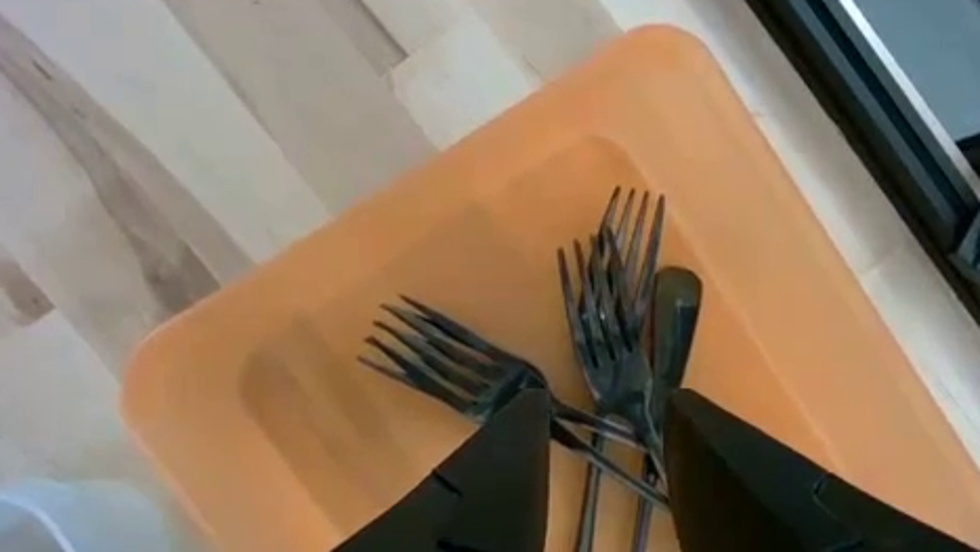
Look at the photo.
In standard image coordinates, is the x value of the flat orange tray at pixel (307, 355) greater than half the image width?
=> no
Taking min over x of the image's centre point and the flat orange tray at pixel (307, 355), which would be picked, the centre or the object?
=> the object
